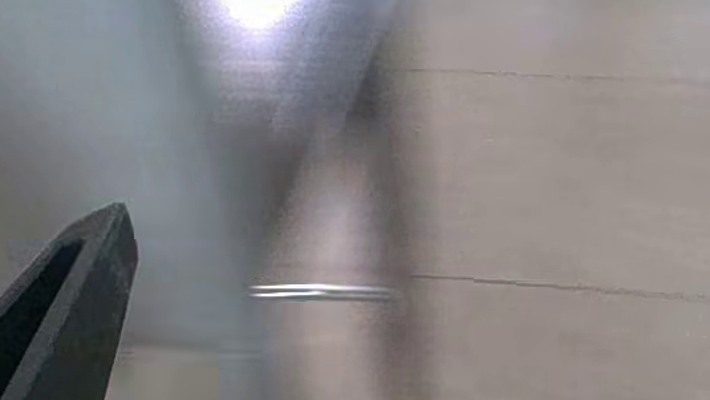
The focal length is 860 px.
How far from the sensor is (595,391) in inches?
39.22

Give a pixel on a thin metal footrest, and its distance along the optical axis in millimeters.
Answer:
(321, 294), 1169 millimeters

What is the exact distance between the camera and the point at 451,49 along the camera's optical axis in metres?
1.675

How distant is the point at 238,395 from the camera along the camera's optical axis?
0.405 m

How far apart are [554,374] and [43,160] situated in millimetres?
816

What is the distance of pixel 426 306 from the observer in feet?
3.728

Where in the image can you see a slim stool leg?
(389, 238)

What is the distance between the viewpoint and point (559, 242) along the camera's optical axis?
47.84 inches

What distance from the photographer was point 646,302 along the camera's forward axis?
1.105 meters

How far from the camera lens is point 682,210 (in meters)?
1.245

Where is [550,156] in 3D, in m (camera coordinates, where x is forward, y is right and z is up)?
(1.380, 0.319, 0.068)

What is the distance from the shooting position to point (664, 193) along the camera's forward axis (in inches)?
50.47

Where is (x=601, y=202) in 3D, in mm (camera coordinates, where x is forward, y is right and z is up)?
(1277, 375, -7)

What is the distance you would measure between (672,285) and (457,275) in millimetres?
291
